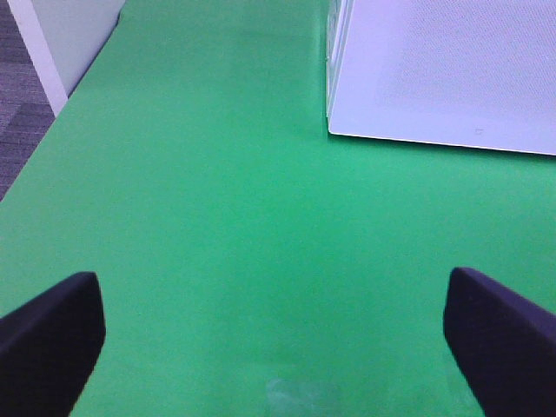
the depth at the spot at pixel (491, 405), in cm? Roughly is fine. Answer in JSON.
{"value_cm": 10}

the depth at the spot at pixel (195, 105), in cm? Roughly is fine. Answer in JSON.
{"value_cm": 60}

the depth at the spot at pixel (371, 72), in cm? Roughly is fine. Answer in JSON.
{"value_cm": 47}

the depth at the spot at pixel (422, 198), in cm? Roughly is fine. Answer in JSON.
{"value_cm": 50}

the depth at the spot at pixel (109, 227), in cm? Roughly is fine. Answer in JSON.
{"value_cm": 45}

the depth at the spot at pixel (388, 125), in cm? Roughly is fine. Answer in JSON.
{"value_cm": 53}

